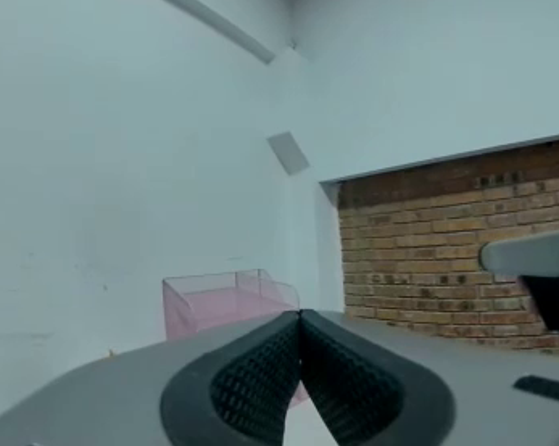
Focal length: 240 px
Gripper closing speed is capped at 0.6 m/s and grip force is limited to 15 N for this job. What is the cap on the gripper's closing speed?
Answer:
0.6 m/s
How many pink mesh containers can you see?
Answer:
One
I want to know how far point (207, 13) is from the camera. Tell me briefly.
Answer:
Roughly 82 cm from the viewpoint.
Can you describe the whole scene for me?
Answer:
The camera looks low across a pale surface, with two dark, textured gripper fingers in the foreground. Behind them is a pink mesh container near a pale wall. On the right there is a recessed area of brown brick, and part of a grey and black object at the edge.
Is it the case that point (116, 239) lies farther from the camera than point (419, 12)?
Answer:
nope
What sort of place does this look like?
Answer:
It looks like an indoor room with plain pale walls and a section of exposed brick.
